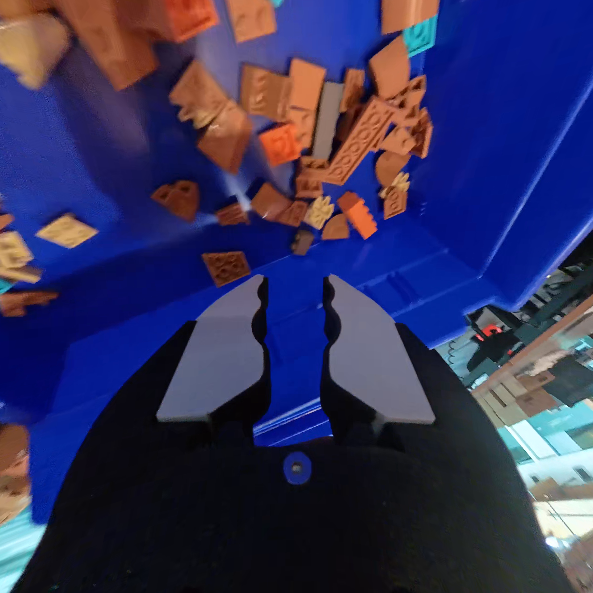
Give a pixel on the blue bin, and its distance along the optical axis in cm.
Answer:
(513, 128), 10.5 cm

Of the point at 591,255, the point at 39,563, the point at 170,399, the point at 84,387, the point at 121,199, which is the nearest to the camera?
the point at 39,563

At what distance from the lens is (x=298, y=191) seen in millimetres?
147

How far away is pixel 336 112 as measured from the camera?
0.404 ft

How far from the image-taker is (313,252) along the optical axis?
0.611 feet

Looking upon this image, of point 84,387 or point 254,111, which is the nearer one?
point 254,111

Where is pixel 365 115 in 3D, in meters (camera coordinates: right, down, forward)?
(0.034, -0.090, 0.123)

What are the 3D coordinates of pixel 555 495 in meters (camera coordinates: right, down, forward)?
(4.795, 3.695, 4.612)

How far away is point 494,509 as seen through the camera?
0.048 metres

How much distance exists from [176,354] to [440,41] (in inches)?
6.94

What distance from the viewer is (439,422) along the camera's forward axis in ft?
0.205

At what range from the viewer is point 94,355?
16.5 centimetres

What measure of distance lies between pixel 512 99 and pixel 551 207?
4.7 centimetres

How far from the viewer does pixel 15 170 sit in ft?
0.339

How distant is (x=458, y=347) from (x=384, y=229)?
2636 mm

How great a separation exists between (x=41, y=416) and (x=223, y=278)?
0.132 m

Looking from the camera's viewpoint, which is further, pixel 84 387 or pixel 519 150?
pixel 84 387

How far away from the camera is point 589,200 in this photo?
3.68 inches
